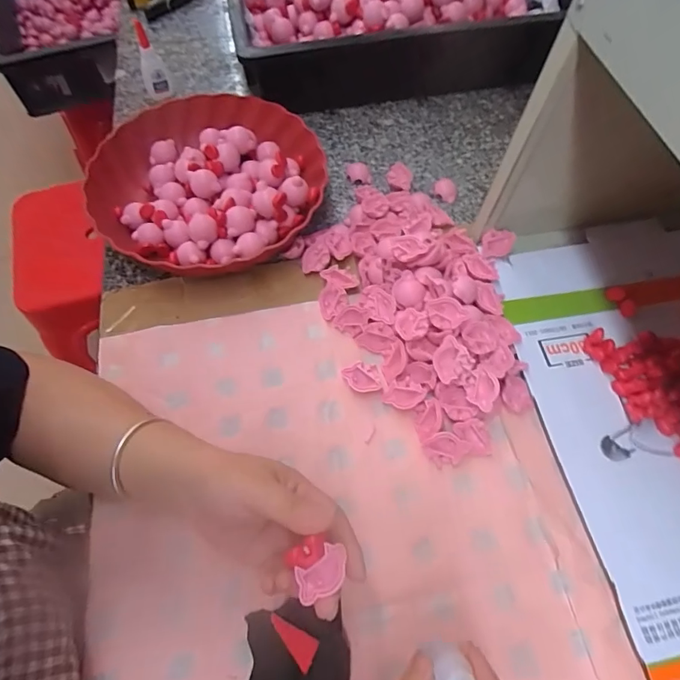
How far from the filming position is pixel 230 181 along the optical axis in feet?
1.49

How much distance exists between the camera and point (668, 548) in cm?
33.3

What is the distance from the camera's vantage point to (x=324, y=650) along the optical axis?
30.6 cm

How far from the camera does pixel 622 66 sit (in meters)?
0.25

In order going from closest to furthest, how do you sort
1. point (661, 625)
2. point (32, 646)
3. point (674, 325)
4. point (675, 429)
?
point (32, 646)
point (661, 625)
point (675, 429)
point (674, 325)

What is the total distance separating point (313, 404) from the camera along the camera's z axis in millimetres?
388

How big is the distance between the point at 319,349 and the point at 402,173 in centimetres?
23.6

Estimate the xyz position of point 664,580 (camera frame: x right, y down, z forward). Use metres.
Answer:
(0.235, 0.174, 0.322)

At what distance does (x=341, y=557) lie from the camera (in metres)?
0.26

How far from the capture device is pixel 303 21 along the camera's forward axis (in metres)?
0.54

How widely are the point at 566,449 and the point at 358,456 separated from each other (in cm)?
17.1

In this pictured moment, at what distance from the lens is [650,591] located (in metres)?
0.32

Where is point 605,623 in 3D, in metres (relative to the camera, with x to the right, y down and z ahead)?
(0.190, 0.204, 0.319)

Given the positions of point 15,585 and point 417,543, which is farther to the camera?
point 417,543

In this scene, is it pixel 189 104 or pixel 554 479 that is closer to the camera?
pixel 554 479

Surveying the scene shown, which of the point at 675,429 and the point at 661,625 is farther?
the point at 675,429

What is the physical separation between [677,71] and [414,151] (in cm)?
32.9

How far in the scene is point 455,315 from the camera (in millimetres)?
383

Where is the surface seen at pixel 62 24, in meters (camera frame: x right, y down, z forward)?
(-0.572, -0.650, 0.918)

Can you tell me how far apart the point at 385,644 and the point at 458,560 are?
7.8 centimetres

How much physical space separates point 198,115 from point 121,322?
0.25 meters

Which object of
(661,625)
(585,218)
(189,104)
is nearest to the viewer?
(661,625)

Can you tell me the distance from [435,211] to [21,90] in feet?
2.64
